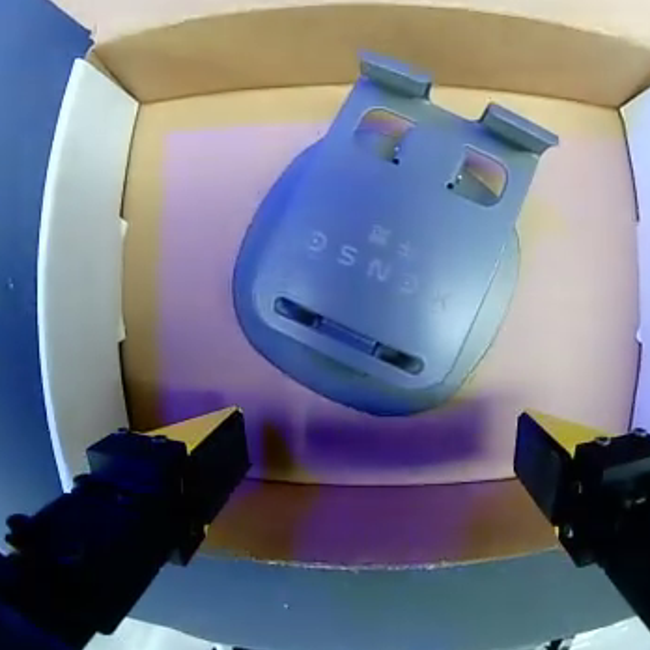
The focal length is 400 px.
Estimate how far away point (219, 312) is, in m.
0.117
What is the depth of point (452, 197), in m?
0.099
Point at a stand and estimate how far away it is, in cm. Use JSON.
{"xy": [376, 273], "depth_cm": 9.8}
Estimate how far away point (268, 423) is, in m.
0.116
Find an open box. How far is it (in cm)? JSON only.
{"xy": [88, 266], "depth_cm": 10.5}
